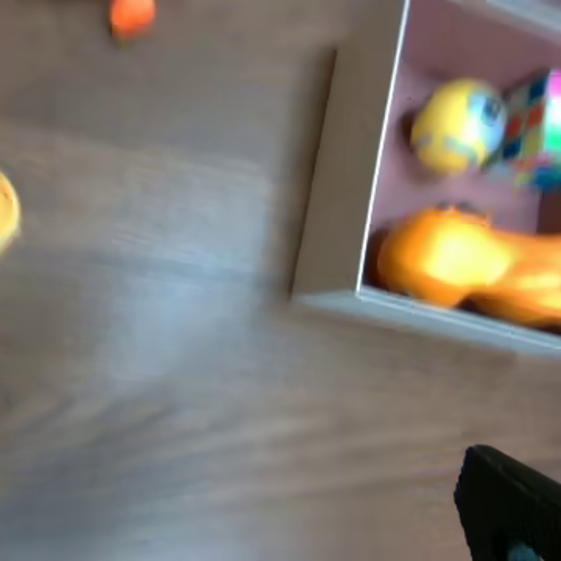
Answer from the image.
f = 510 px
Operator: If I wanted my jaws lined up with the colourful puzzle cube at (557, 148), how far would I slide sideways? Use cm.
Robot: For the fingers to line up with the colourful puzzle cube at (557, 148), the hand should shift 22.6 centimetres to the right.
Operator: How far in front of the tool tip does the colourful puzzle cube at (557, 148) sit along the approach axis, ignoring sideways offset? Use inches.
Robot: Counting only the direction the gripper points, the colourful puzzle cube at (557, 148) is ahead of the jaw tips by 10.4 inches.
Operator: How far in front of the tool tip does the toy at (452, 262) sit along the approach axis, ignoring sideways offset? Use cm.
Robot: The toy at (452, 262) lies ahead of the gripper tips, along the gripper axis, by 20.5 centimetres.
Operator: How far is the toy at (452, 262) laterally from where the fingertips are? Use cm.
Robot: The left/right gap between the gripper fingers and the toy at (452, 262) measures 14.3 centimetres to the right.
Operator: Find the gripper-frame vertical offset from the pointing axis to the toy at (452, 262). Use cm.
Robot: For the arm to point straight at the toy at (452, 262), its up/down shift in gripper coordinates is 5.0 centimetres down.
